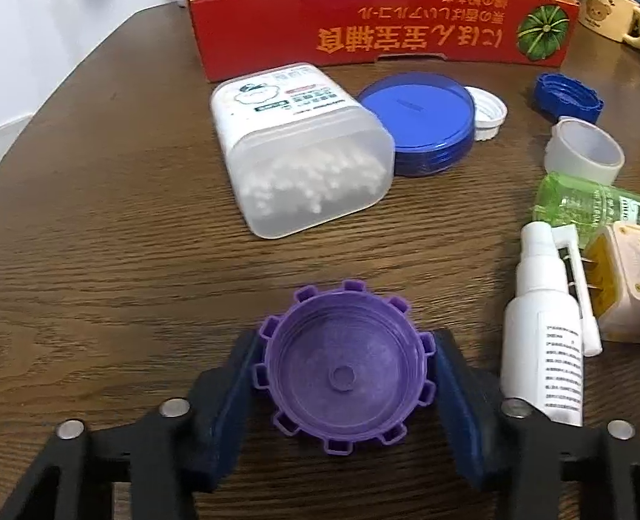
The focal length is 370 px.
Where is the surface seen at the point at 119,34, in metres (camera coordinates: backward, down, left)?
(-0.381, -0.294, 0.276)

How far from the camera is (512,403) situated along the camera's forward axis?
0.075 metres

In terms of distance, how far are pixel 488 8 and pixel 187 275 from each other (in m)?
0.277

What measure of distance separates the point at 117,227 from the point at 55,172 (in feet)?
0.318

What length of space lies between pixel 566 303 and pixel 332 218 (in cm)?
10.0

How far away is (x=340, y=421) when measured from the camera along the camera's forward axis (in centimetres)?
10.4

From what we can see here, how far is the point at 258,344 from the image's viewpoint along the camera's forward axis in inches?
4.41

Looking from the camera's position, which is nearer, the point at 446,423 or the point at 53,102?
the point at 446,423

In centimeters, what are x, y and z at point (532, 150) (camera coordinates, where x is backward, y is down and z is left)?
(-18.8, -6.3, -12.5)

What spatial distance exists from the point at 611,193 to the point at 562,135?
0.052m

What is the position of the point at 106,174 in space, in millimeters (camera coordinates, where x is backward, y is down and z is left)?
(-196, -50, 131)

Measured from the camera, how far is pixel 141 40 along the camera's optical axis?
0.348m

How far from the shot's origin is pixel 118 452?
0.067 m

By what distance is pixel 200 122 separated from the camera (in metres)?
0.219

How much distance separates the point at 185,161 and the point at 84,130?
0.394 feet

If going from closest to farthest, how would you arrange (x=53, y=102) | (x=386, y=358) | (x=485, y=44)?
(x=386, y=358) < (x=485, y=44) < (x=53, y=102)

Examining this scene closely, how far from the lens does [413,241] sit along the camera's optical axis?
0.504 feet

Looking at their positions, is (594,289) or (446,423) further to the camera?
(594,289)

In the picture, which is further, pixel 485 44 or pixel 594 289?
pixel 485 44

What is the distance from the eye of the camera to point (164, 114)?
0.755 ft

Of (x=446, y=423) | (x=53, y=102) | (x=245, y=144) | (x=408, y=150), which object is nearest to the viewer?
(x=446, y=423)

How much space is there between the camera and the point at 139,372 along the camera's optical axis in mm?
126

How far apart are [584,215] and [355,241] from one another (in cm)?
9.9
